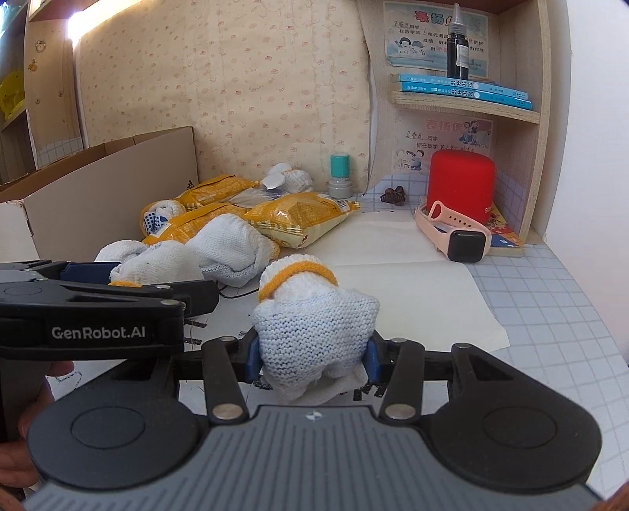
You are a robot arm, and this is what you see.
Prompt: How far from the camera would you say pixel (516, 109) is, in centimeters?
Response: Estimated at 21.1 cm.

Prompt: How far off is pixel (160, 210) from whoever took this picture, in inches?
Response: 11.4 in.

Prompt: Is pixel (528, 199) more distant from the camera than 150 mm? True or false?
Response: True

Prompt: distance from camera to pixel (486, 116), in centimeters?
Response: Roughly 31.3 cm.

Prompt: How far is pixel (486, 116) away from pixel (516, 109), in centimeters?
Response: Around 11.4 cm, point to point.

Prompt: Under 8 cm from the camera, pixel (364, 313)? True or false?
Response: False

